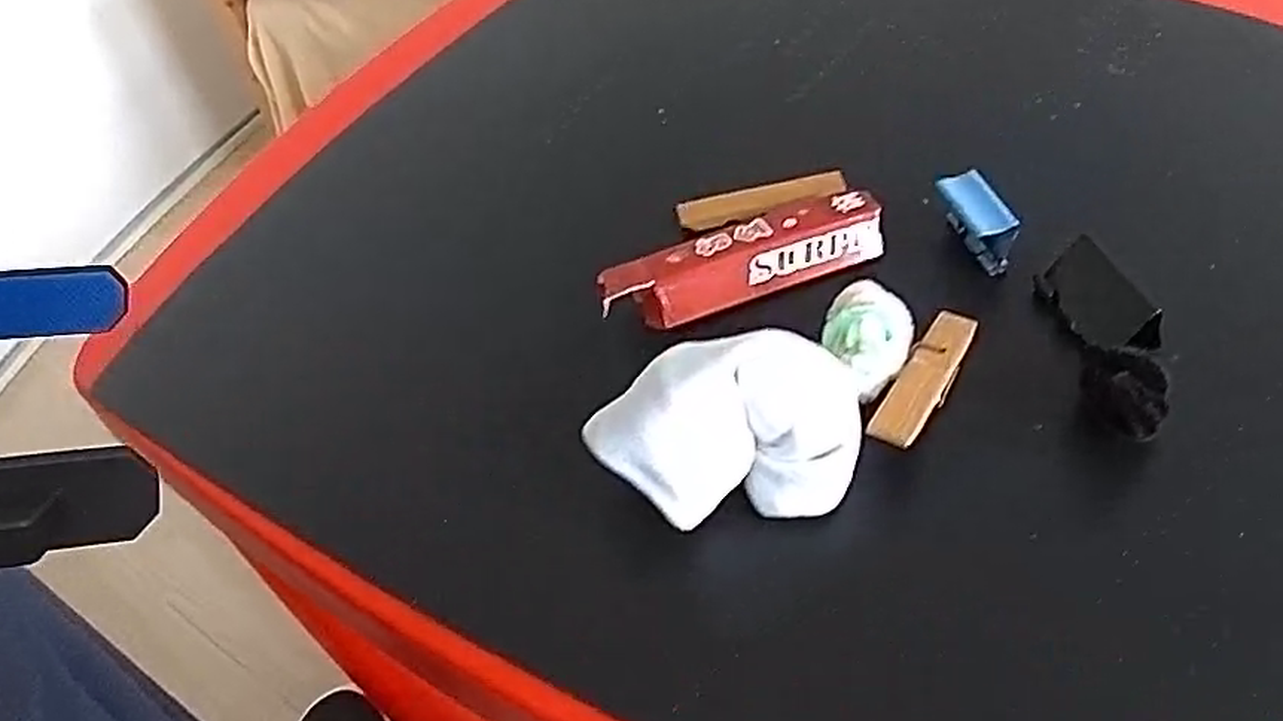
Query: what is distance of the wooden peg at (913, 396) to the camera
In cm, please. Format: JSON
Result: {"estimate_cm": 24.4}
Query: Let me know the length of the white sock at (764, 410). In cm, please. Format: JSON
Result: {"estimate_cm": 6.8}
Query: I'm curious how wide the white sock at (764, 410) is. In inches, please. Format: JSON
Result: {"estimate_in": 1.5}
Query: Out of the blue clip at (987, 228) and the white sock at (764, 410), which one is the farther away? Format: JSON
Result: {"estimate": "blue clip"}
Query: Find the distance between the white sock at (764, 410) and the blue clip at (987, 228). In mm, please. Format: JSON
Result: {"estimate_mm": 107}
